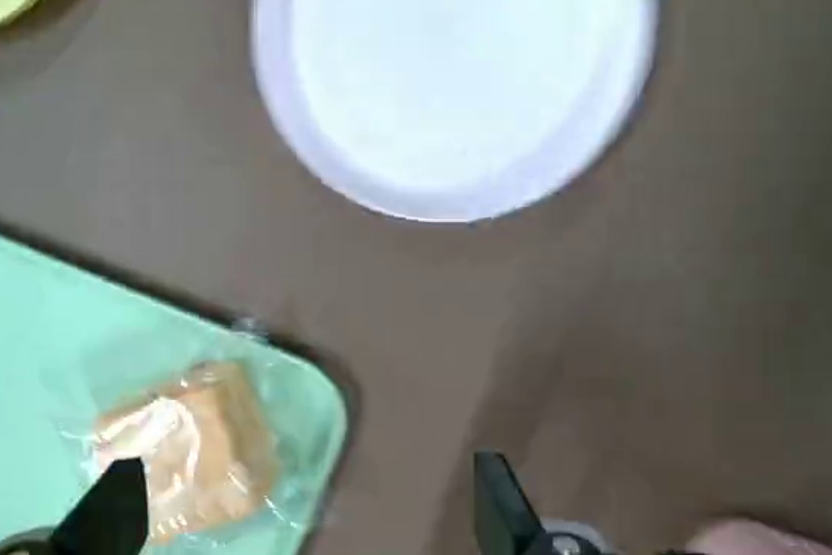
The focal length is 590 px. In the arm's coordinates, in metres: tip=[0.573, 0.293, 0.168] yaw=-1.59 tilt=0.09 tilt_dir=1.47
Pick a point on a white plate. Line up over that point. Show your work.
White plate: at (452, 41)
Going straight down, the gripper lands at: (360, 325)
Error right in the picture ≈ 0.046 m
Error up in the picture ≈ 0.146 m
Picture right, in the arm's axes = (cos(yaw), sin(yaw)) = (cos(-1.59), sin(-1.59)) = (-0.019, -1.000)
Picture up, in the arm's axes = (-sin(yaw), cos(yaw)) = (1.000, -0.019)
Move = error right × picture right + error up × picture up = 0.046 × (-0.019, -1.000) + 0.146 × (1.000, -0.019) = (0.145, -0.049) m
Target = tip + move = (0.573, 0.293) + (0.145, -0.049) = (0.718, 0.244) m
Length of the move = √(0.145² + (-0.049)²) = 0.153 m
Lined up before moving (within 0.02 m)? 0.153 ≥ 0.02, so no
